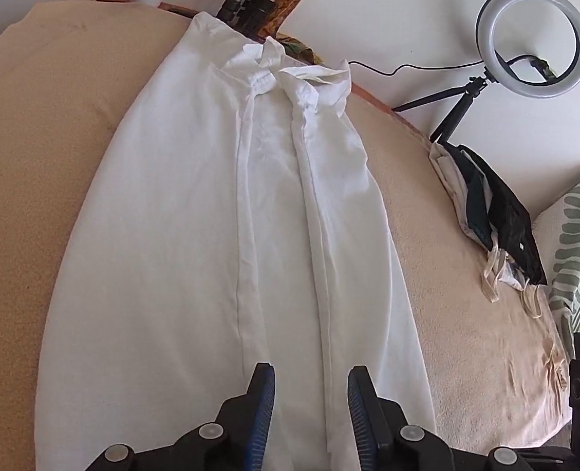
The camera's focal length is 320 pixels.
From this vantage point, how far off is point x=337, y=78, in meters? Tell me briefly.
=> The distance from the camera to point x=337, y=78 is 0.375 meters.
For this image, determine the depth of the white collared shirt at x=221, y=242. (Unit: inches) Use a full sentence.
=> From where the picture was taken, the white collared shirt at x=221, y=242 is about 6.9 inches away.
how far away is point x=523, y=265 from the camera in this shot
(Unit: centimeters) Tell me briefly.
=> The range from the camera to point x=523, y=265 is 43.8 centimeters.
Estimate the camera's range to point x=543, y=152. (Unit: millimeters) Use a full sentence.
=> From the viewpoint of this photo, point x=543, y=152 is 651 millimeters away.
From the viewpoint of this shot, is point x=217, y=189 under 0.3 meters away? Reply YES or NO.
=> YES
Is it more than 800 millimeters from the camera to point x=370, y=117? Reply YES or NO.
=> NO
